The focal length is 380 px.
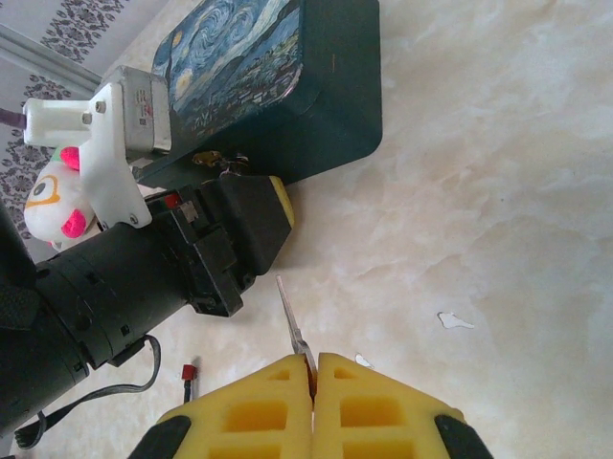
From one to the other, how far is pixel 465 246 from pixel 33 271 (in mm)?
177

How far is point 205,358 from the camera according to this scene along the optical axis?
11.29 inches

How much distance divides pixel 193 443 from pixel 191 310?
0.274m

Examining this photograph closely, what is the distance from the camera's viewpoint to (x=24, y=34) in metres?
0.677

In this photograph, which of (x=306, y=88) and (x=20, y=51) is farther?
(x=20, y=51)

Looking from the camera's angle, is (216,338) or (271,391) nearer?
(271,391)

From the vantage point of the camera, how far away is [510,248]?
0.161 m

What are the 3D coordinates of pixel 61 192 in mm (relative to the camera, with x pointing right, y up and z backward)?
(-326, 54, -496)

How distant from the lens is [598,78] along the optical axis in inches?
6.07

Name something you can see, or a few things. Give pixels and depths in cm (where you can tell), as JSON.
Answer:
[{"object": "blue-and-yellow starry-night painted tin", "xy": [331, 104], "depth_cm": 18.7}, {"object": "thin silvery key", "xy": [293, 316]}]

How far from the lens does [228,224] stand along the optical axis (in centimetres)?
20.7

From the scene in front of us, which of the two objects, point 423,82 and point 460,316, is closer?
point 460,316

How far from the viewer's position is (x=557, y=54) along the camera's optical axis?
0.550 ft

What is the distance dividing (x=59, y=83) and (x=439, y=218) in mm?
829

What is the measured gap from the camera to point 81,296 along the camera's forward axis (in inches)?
6.21

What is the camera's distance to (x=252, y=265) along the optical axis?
21.5cm

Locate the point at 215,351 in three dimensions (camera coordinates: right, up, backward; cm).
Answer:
(-6.8, -8.8, -28.1)

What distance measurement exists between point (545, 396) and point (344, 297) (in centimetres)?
10.4
